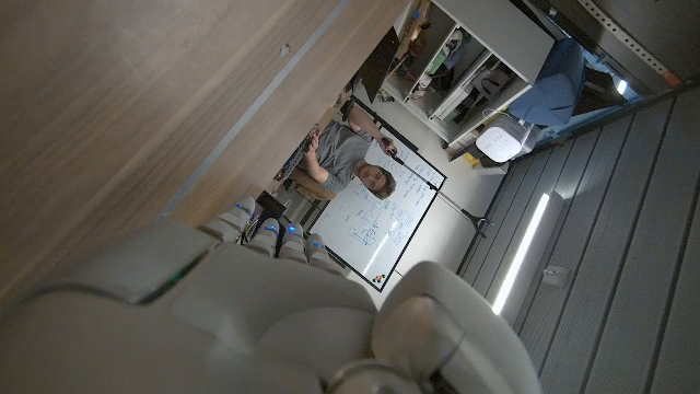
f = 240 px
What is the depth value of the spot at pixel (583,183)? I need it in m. Approximately 1.75 metres.
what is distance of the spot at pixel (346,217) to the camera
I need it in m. Approximately 2.06 metres.
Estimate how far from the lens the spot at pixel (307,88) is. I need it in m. Approximately 0.42 metres.
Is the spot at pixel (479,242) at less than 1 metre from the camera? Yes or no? No.
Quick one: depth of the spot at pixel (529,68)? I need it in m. Approximately 1.54 metres.
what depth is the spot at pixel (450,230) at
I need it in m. Approximately 2.48 metres.
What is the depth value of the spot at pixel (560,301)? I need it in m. Approximately 1.44 metres.
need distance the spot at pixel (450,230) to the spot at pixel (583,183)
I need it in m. Approximately 1.05 metres.
